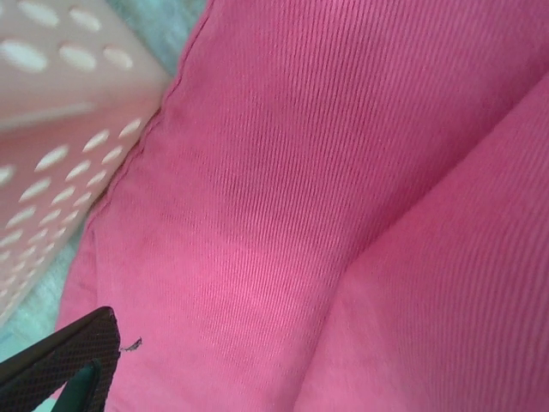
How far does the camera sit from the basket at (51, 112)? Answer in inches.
I'd estimate 3.0 inches.
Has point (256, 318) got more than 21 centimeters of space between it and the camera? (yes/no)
no
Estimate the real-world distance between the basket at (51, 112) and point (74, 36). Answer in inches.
About 1.3 inches, straight-line.
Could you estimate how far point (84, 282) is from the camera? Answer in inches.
I'd estimate 7.3 inches.
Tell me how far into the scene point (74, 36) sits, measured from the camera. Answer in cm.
About 9.3 centimeters.
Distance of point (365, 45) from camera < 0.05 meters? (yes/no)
no
